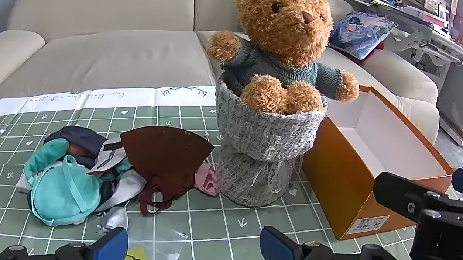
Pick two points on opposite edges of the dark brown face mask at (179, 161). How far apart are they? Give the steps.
True size ~ 10.7 cm
Edges: (138, 173), (210, 153)
Size in the image = sqrt((210 - 138)**2 + (173 - 153)**2) = 75 px
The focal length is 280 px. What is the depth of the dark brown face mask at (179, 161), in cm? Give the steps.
Depth = focal length * true size / size in the image = 280 * 10.7 / 75 = 39.9 cm
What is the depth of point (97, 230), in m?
0.335
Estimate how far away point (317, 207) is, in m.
0.383
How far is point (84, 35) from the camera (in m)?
1.055
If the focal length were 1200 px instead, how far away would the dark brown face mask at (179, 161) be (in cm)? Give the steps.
Depth = focal length * true size / size in the image = 1200 * 10.7 / 75 = 171.2 cm
